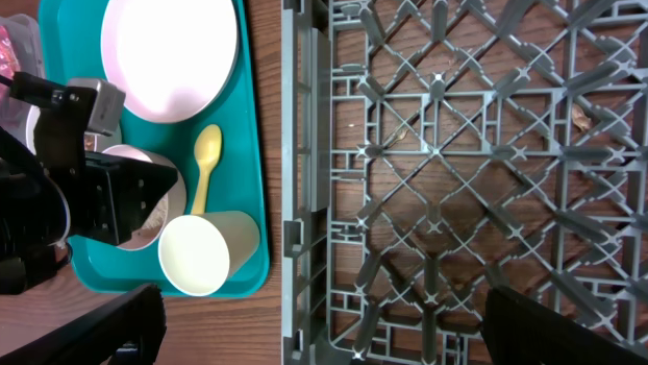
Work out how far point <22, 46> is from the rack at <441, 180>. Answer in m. 0.571
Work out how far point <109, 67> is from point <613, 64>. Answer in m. 0.483
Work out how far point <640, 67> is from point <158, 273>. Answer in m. 0.533
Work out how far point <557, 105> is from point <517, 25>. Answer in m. 0.075
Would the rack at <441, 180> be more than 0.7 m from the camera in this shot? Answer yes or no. no
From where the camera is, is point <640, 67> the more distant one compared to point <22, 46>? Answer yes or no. no
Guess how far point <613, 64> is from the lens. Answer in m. 0.210
